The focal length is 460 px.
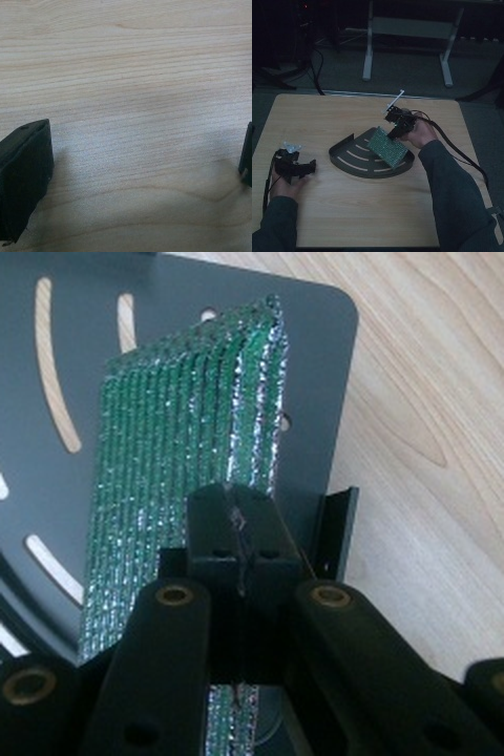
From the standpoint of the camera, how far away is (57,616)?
0.198 meters

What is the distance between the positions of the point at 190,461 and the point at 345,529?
0.078 meters

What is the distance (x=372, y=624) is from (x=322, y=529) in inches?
5.72

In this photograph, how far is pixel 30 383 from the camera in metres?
0.202

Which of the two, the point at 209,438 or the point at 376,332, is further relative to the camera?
the point at 376,332

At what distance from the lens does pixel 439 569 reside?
0.227 metres

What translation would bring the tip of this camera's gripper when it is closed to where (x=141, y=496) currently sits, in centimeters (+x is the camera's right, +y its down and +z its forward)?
(-3.0, -0.9, 4.5)

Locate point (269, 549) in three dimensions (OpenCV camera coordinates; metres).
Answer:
(0.003, 0.008, 0.083)

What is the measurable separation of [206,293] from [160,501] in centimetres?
12.2

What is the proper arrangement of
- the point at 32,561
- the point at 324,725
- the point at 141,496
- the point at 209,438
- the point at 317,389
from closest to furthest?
the point at 324,725
the point at 209,438
the point at 141,496
the point at 32,561
the point at 317,389

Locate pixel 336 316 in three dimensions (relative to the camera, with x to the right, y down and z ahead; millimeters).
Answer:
(39, -90, 226)

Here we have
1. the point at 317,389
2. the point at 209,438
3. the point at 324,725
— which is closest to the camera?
the point at 324,725

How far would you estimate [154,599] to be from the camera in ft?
0.234

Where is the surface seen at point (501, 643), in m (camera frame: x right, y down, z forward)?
(0.113, 0.064, 0.230)

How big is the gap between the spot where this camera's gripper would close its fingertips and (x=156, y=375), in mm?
67

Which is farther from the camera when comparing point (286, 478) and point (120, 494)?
point (286, 478)

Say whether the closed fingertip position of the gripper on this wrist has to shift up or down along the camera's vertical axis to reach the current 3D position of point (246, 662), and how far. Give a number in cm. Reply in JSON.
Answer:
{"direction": "down", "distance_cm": 2.2}

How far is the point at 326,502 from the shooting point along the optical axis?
0.217 meters

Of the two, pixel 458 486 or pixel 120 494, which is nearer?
pixel 120 494

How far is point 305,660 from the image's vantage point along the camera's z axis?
7.1 centimetres

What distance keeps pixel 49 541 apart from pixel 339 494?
131 millimetres

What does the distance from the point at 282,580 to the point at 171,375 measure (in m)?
0.088

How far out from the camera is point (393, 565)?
22.4 cm

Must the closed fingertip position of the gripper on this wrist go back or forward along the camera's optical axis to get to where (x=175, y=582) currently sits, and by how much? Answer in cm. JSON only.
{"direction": "back", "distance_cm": 3.5}

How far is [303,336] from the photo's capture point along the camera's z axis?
8.76 inches

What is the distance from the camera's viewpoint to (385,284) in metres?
0.231
